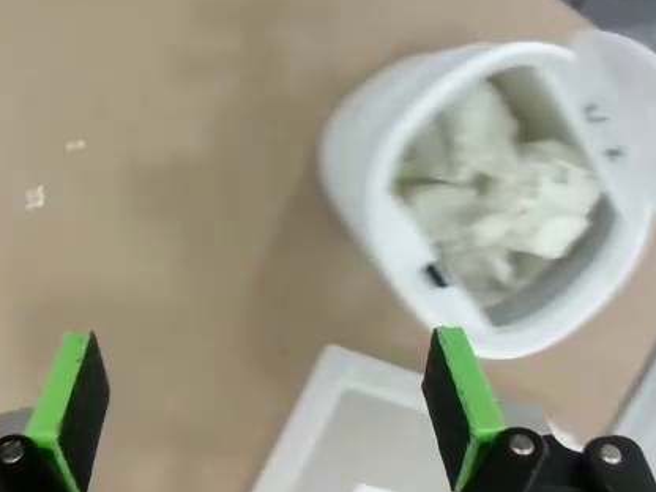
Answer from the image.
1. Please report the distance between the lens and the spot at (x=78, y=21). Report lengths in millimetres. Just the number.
303
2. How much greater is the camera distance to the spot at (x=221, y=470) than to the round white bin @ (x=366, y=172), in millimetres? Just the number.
171
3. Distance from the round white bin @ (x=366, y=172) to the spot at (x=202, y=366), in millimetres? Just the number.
209
